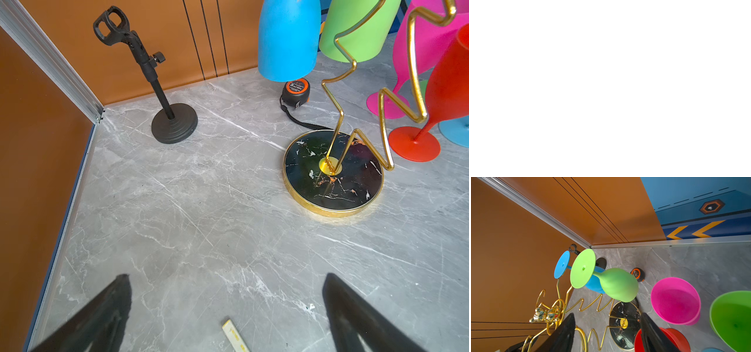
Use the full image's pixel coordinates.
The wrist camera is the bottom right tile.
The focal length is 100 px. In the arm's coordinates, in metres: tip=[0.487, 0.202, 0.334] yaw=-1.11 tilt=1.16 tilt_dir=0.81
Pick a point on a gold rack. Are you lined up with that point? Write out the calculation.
Gold rack: pixel (620, 313)
Spot straight below the gripper: (672, 327)
Error right in the picture ≈ -0.174 m
Error up in the picture ≈ 0.046 m
Picture right, in the arm's axes = (cos(yaw), sin(yaw)) = (cos(-1.11), sin(-1.11)) = (0.445, -0.896)
Picture up, in the arm's axes = (-sin(yaw), cos(yaw)) = (0.896, 0.445)
Move = error right × picture right + error up × picture up = -0.174 × (0.445, -0.896) + 0.046 × (0.896, 0.445) = (-0.036, 0.176) m
New position = tip + move = (0.487, 0.202) + (-0.036, 0.176) = (0.451, 0.378) m
Distance to move = √((-0.036)² + 0.176²) = 0.180 m
Lined up (within 0.02 m)? 0.180 ≥ 0.02, so no
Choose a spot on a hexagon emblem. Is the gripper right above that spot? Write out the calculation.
Hexagon emblem: pixel (711, 206)
Spot straight below the gripper: (672, 327)
Error right in the picture ≈ 0.192 m
Error up in the picture ≈ 0.253 m
Picture right, in the arm's axes = (cos(yaw), sin(yaw)) = (cos(-1.11), sin(-1.11)) = (0.445, -0.896)
Picture up, in the arm's axes = (-sin(yaw), cos(yaw)) = (0.896, 0.445)
Move = error right × picture right + error up × picture up = 0.192 × (0.445, -0.896) + 0.253 × (0.896, 0.445) = (0.312, -0.059) m
New position = tip + move = (0.487, 0.202) + (0.312, -0.059) = (0.799, 0.143) m
Distance to move = √(0.312² + (-0.059)²) = 0.318 m
Lined up (within 0.02 m)? 0.318 ≥ 0.02, so no
